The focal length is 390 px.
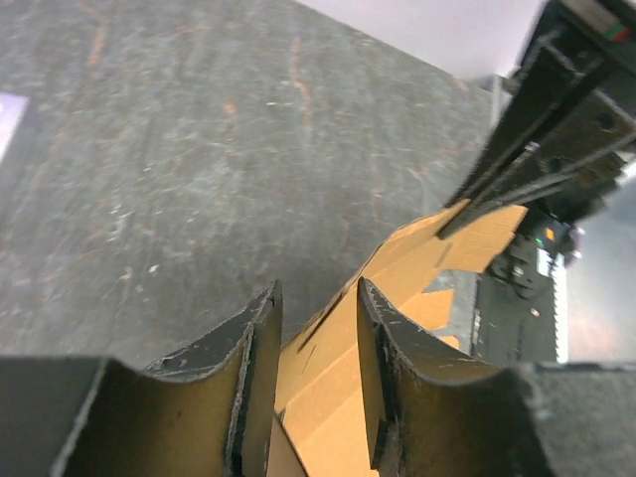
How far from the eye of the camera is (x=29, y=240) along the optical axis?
1.178 ft

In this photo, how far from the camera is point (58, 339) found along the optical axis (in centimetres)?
33.2

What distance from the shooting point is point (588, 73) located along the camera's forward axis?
0.485 ft

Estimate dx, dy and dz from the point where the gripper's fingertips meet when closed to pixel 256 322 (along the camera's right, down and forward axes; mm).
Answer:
(-15, 2, -49)

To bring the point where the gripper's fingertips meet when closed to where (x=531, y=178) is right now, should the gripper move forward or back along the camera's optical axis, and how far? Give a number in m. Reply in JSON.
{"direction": "forward", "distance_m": 0.035}

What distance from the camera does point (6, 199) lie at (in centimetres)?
36.4

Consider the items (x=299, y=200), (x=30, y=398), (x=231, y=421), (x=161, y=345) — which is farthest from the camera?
(x=299, y=200)

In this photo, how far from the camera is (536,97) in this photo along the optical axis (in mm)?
165

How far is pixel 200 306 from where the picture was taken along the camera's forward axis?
0.378 m

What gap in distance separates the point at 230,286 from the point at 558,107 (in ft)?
1.050

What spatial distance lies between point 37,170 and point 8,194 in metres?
0.038

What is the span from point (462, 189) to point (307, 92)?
0.388 metres

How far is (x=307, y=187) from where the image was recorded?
0.474 meters

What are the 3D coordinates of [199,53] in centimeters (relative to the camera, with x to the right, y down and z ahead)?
(-16.8, -25.0, 51.9)

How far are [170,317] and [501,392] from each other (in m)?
0.371

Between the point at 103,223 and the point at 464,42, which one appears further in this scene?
the point at 464,42

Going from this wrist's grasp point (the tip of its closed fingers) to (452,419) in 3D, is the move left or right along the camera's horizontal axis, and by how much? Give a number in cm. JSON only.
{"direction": "right", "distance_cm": 1.9}

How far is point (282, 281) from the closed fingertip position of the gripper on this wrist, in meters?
0.268

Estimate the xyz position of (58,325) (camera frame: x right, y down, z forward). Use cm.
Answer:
(-23.2, 7.5, 33.7)

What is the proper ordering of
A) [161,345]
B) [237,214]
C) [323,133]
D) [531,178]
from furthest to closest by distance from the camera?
[323,133]
[237,214]
[161,345]
[531,178]

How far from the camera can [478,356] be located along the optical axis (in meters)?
0.440

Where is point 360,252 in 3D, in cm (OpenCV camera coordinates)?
(4.2, 1.6, 45.6)

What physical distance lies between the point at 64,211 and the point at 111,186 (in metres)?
0.050

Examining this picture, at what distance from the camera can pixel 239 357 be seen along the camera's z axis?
3.15 inches

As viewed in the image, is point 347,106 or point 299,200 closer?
point 299,200

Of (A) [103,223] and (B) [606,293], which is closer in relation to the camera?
(A) [103,223]

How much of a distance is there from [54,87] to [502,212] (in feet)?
1.619
